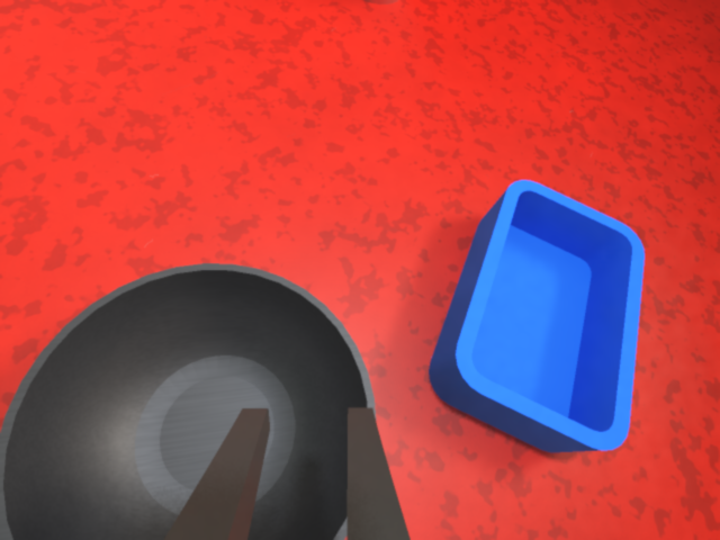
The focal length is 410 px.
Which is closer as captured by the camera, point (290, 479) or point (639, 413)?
point (290, 479)

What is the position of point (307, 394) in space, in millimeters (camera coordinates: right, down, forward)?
(-24, 57, 185)

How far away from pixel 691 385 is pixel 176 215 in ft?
1.016

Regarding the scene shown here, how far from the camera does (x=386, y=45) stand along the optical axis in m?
0.318

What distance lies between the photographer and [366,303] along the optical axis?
0.222m

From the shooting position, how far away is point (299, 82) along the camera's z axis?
0.283m

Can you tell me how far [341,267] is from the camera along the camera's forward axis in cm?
22.8

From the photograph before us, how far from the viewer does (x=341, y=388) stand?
0.173 metres

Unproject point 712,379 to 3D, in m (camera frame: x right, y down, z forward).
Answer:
(0.209, 0.065, 0.242)

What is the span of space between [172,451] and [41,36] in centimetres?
27.0

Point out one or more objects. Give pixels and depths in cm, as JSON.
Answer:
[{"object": "bowl", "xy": [173, 404], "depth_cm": 17.9}, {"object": "tray", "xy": [545, 323], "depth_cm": 23.4}]

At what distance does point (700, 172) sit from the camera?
32.3 centimetres

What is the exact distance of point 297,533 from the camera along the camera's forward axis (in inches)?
5.95

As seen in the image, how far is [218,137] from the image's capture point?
25.0cm

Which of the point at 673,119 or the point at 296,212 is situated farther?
the point at 673,119

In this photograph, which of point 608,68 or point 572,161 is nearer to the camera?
point 572,161

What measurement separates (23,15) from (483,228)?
0.323m
